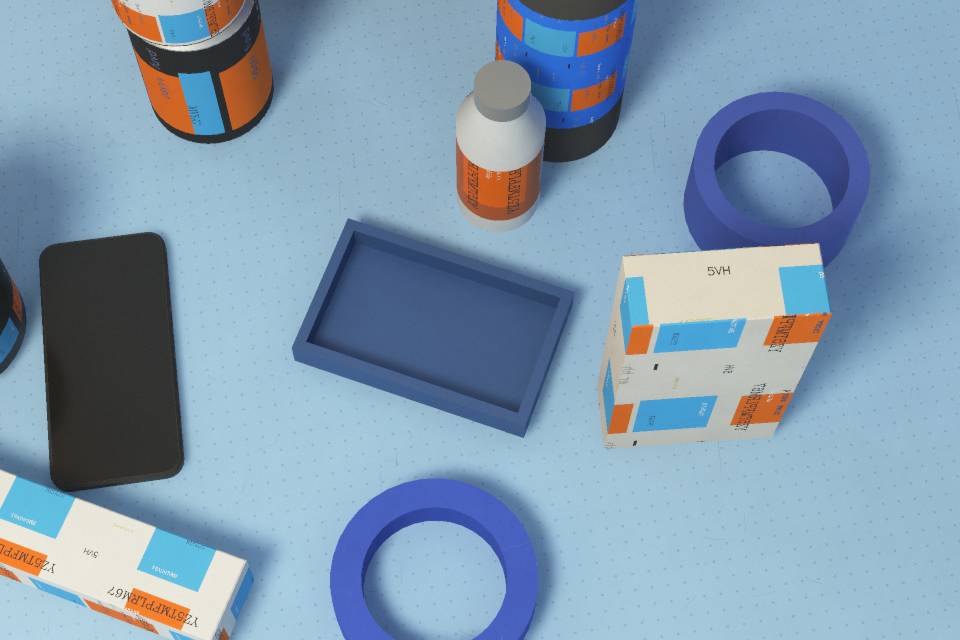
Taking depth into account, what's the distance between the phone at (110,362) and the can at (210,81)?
about 16.6 centimetres
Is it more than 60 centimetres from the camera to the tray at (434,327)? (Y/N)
Y
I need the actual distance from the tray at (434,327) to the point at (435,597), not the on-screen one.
about 15.5 centimetres
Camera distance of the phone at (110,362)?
about 95.6 centimetres
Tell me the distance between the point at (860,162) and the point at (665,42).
about 15.6 centimetres
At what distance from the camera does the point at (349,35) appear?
about 105.3 centimetres
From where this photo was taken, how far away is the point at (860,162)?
about 96.6 centimetres
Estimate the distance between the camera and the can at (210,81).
about 95.5 centimetres
